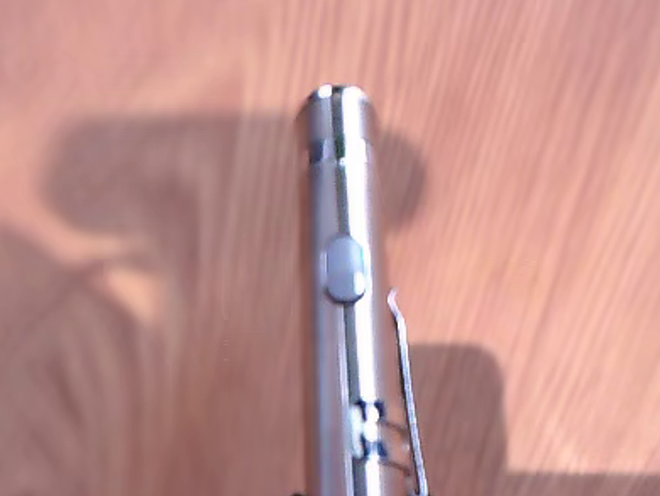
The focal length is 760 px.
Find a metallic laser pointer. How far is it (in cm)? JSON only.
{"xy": [366, 471], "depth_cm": 11.3}
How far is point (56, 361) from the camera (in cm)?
19.8
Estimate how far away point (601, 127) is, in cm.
18.1
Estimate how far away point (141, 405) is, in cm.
19.4
